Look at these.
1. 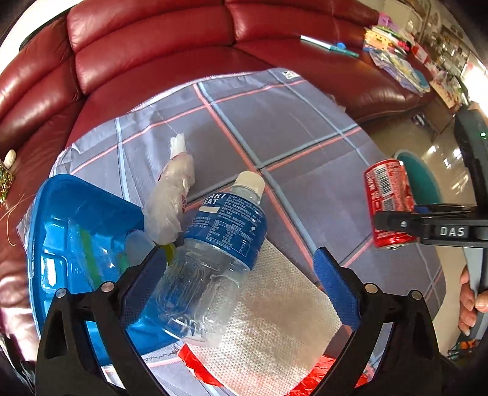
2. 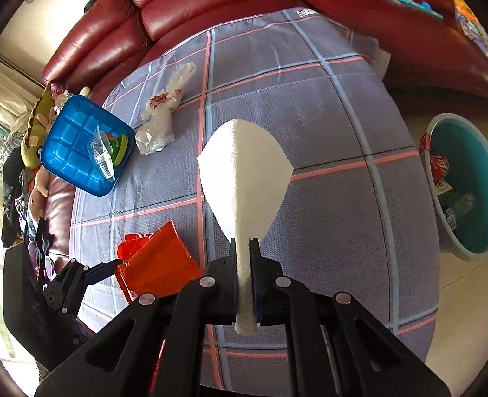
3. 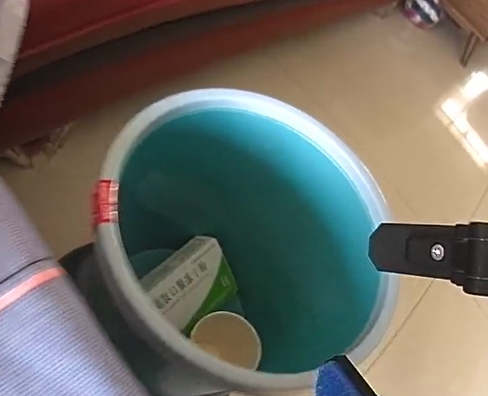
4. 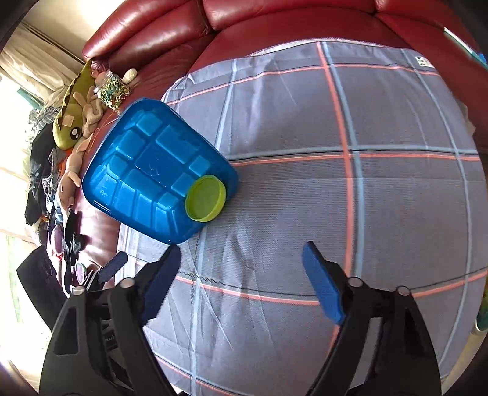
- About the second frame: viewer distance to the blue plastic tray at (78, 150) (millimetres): 241
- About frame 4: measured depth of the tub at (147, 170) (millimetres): 205
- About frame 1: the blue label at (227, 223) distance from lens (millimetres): 135
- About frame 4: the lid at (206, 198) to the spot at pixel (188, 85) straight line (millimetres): 283
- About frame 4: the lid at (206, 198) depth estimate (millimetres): 215
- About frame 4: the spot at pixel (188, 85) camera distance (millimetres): 342
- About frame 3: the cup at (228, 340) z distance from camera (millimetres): 452
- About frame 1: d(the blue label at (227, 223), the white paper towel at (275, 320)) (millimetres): 101
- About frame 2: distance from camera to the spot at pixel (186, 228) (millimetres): 198
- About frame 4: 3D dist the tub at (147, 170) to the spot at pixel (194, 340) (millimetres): 226
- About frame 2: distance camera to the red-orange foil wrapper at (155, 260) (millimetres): 166
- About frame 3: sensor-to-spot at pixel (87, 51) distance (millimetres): 542
